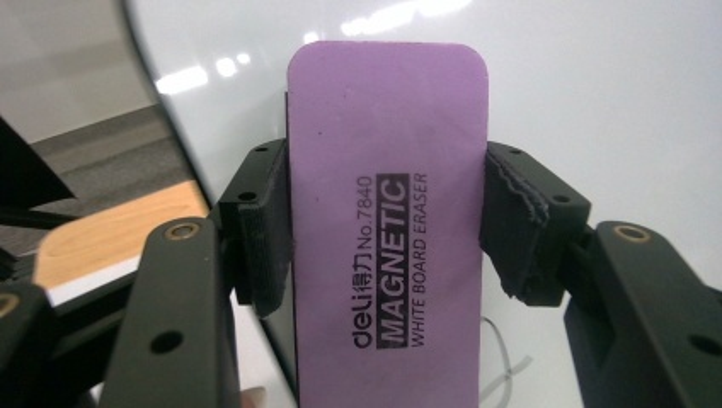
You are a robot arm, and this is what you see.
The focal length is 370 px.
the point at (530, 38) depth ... 13 cm
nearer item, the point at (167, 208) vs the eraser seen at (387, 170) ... the eraser seen at (387, 170)
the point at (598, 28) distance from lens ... 14 cm
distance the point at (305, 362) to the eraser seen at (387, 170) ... 6 cm
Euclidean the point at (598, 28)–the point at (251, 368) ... 28 cm
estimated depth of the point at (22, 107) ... 124 cm
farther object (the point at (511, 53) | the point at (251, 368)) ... the point at (251, 368)
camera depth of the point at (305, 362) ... 10 cm
